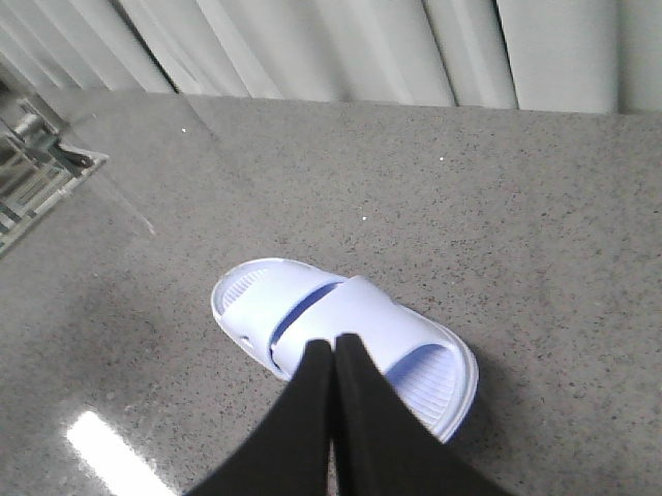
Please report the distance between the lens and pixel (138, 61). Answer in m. 0.946 metres.
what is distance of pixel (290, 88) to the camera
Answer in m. 0.753 metres.
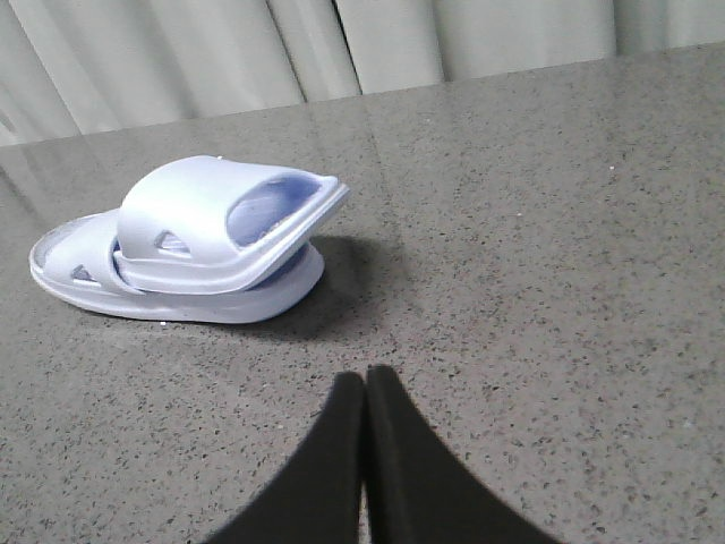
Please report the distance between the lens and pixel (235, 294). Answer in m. 0.325 metres.
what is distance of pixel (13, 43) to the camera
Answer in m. 0.751 metres.
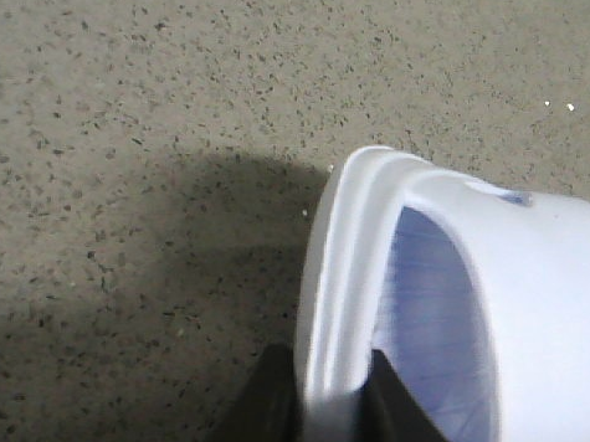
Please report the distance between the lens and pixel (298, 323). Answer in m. 0.115 metres.
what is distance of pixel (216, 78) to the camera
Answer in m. 0.225 metres.
